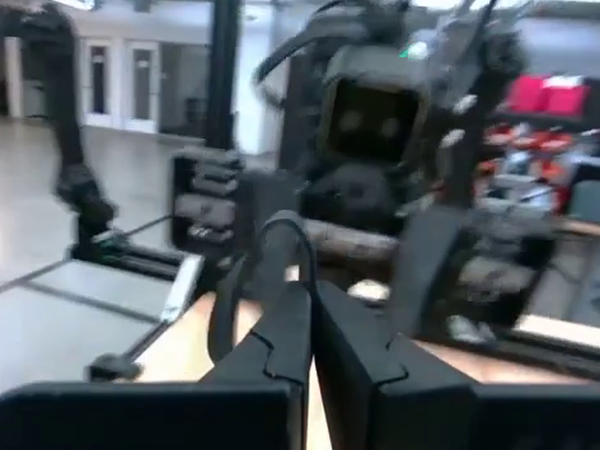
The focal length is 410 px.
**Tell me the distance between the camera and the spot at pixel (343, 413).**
That's 7.6 centimetres.

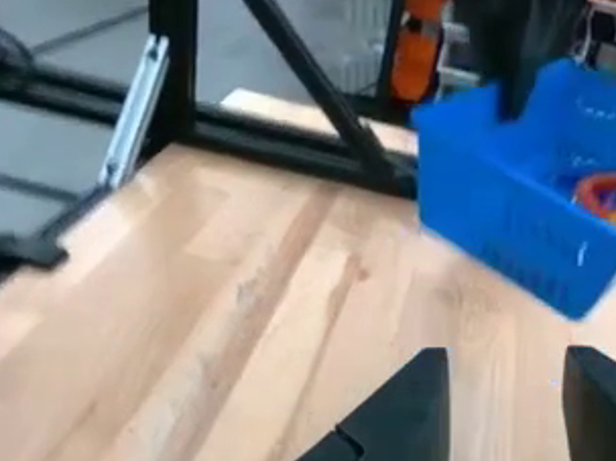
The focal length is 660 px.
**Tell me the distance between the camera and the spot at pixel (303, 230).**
That's 61.8 centimetres.

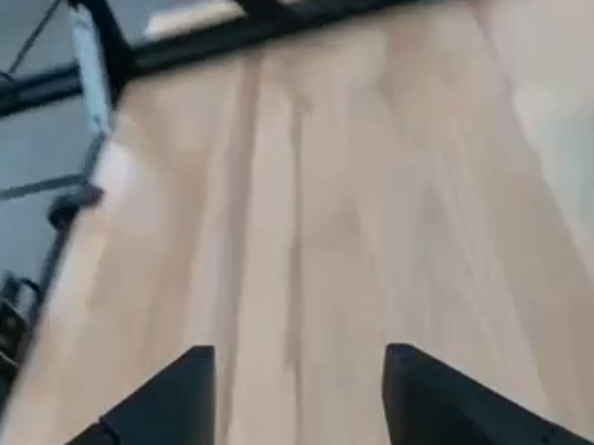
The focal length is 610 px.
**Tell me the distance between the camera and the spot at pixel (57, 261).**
That's 56.2 centimetres.

